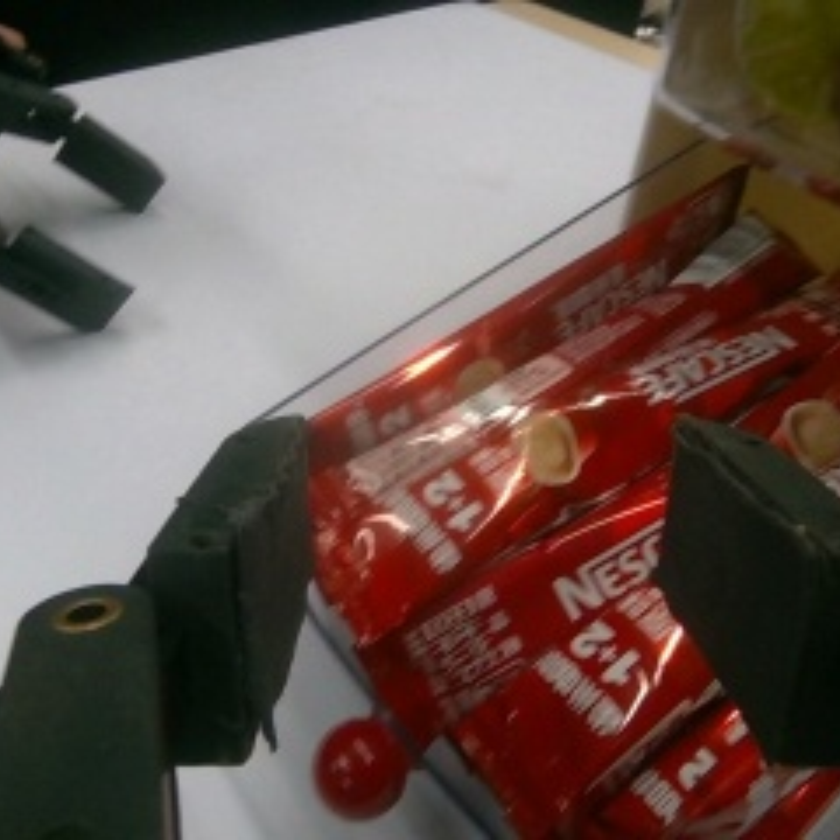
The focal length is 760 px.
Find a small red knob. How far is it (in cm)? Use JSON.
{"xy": [358, 768], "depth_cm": 13.2}
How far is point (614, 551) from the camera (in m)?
0.143
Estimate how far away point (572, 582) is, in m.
0.142
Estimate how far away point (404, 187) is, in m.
0.358
